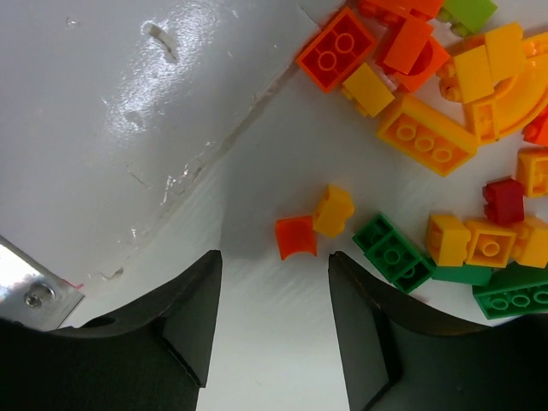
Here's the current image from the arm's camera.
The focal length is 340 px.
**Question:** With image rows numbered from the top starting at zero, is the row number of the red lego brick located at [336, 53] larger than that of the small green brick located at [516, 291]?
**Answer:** no

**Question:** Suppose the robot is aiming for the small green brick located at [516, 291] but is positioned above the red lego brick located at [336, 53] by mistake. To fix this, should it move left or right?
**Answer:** right

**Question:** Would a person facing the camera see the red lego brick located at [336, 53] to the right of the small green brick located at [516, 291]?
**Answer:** yes

